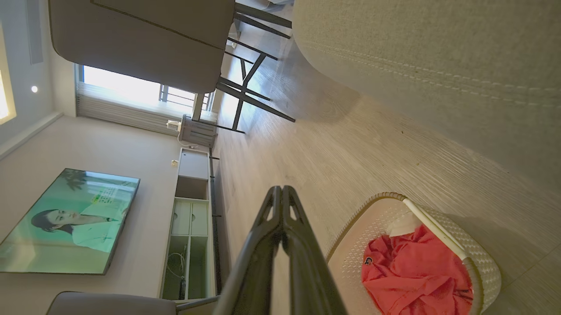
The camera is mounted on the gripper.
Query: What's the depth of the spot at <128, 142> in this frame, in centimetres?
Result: roughly 319.7 cm
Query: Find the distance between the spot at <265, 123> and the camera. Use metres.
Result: roughly 1.518 m
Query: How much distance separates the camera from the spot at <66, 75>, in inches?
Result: roughly 114.6 in
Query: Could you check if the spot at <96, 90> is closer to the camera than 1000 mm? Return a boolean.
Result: false
